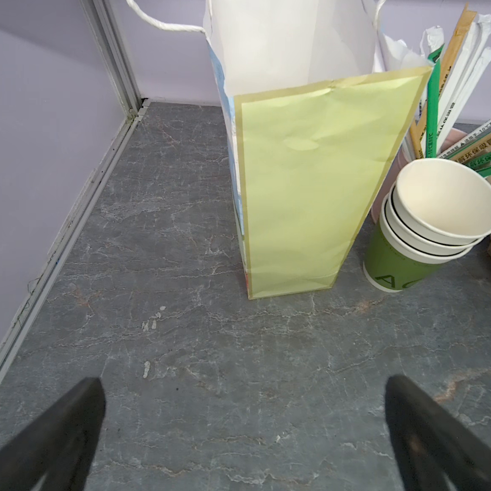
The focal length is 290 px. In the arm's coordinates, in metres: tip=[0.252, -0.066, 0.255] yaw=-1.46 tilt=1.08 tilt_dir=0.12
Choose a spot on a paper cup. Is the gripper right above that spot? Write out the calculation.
Paper cup: pixel (448, 206)
Where the gripper would land: (241, 432)
Gap right in the image: about 0.220 m
Gap up in the image: about 0.178 m
Image right, in the arm's axes = (cos(yaw), sin(yaw)) = (cos(-1.46), sin(-1.46)) = (0.111, -0.994)
Image up, in the arm's axes = (-sin(yaw), cos(yaw)) = (0.994, 0.111)
Move = gap right * image right + gap up * image up = 0.220 * (0.111, -0.994) + 0.178 * (0.994, 0.111) = (0.201, -0.199) m
New position = tip + move = (0.252, -0.066) + (0.201, -0.199) = (0.453, -0.265) m
Distance to move = sqrt(0.201^2 + (-0.199)^2) = 0.283 m
Lined up (within 0.02 m)? 0.283 >= 0.02, so no
